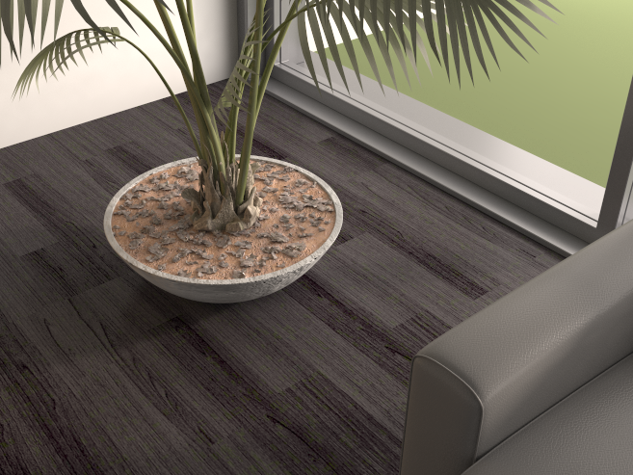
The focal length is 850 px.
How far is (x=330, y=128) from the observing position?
3.04m

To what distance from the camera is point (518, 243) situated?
2.47 metres

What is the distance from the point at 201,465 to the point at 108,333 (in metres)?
0.49

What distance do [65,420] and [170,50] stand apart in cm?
85

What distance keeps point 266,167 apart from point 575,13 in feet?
7.60

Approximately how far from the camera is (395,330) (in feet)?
7.03

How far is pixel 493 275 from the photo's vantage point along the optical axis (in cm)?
235

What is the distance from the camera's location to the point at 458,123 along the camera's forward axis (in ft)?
10.0

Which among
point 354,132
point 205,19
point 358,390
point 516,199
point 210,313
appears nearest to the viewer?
point 358,390

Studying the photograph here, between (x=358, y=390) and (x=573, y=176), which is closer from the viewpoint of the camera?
(x=358, y=390)

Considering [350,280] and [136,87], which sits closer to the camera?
[350,280]

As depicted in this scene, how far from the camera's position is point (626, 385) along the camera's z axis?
143cm

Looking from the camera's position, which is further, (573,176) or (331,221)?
(573,176)

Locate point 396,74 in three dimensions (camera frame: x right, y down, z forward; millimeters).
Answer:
(323, -659, 3444)

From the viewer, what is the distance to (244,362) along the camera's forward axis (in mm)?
2033

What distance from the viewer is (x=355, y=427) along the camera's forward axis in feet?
6.16

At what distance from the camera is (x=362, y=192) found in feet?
8.81

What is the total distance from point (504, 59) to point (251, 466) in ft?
7.80

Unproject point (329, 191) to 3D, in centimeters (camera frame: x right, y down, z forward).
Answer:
(3, -13, 233)

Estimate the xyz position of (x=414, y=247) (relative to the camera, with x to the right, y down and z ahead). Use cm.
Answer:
(28, 3, 245)

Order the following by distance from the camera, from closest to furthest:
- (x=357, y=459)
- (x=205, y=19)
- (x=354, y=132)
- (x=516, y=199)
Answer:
(x=357, y=459) → (x=516, y=199) → (x=354, y=132) → (x=205, y=19)

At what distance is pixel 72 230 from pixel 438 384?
1512 mm

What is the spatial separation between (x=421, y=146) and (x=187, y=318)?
3.53 feet
